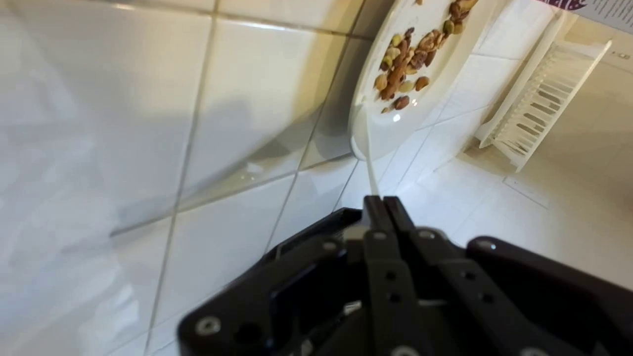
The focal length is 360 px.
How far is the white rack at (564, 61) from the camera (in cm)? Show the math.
Real span ≈ 13.5 cm
Edges: (519, 76), (565, 108)
Apparent span = √((565 - 519)² + (108 - 76)²) = 56 px
Distance = focal length × real span / apparent span = 360 × 13.5 / 56 = 86.8 cm
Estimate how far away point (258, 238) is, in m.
0.32
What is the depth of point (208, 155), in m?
0.20
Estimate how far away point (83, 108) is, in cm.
13.4
